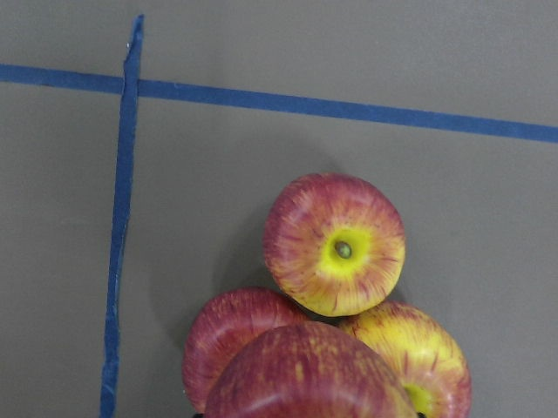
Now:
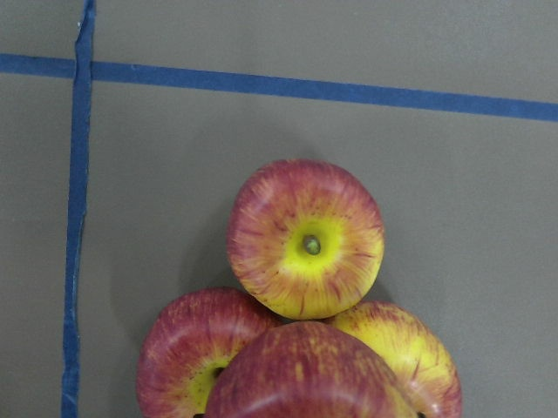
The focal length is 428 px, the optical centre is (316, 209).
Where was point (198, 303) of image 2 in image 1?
[239, 300]
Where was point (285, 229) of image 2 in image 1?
[322, 235]
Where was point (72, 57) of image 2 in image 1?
[121, 75]
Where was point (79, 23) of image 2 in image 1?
[128, 45]
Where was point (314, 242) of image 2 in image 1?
[346, 247]
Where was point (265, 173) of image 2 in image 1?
[303, 186]
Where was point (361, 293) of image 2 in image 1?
[386, 292]
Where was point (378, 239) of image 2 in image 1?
[401, 246]
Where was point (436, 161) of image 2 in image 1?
[446, 176]
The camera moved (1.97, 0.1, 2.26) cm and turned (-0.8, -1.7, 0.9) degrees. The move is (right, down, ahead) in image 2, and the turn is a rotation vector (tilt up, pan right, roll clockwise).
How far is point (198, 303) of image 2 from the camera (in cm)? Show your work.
Match in image 1: (239, 300)
Lens distortion: small
With the camera's turn undone = (239, 300) rotated by (0.8, 1.7, -0.9) degrees = (254, 294)
Disparity in x = 254 − 198 = 56 px
Pixels from centre = 254 − 316 = -62 px
Depth = (focal length × move right − pixels from centre × move ahead) ÷ disparity = (428 × 1.97 − (-62) × 2.26) ÷ 56 = (843.16 − (-140.12)) ÷ 56 = 983.28 ÷ 56 = 17.6 cm
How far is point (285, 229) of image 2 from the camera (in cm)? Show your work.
Match in image 1: (322, 235)
Lens distortion: small
With the camera's turn undone = (322, 235) rotated by (0.8, 1.7, -0.9) degrees = (335, 229)
Disparity in x = 335 − 285 = 50 px
Pixels from centre = 335 − 316 = 19 px
Depth = (focal length × move right − pixels from centre × move ahead) ÷ disparity = (428 × 1.97 − 19 × 2.26) ÷ 50 = (843.16 − 42.94) ÷ 50 = 800.22 ÷ 50 = 16.0 cm
